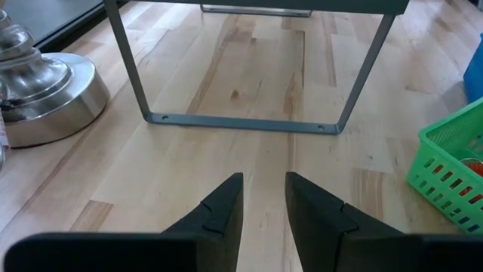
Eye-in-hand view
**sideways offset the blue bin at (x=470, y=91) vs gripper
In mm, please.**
right: 272 millimeters

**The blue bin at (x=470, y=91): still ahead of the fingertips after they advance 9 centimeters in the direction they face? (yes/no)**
yes

